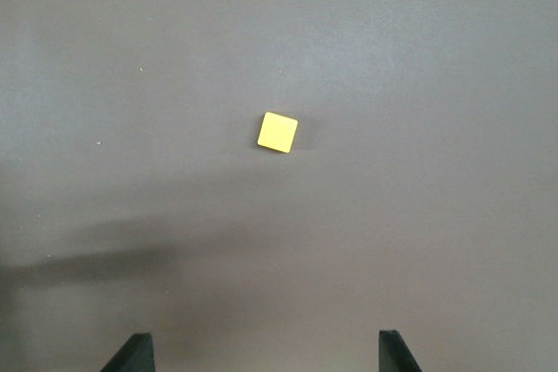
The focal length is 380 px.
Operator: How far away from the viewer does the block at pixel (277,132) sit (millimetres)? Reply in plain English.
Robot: The block at pixel (277,132) sits 587 mm from the camera.
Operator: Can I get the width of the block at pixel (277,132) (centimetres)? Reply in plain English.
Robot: The physical width of the block at pixel (277,132) comes out to 5.5 cm.
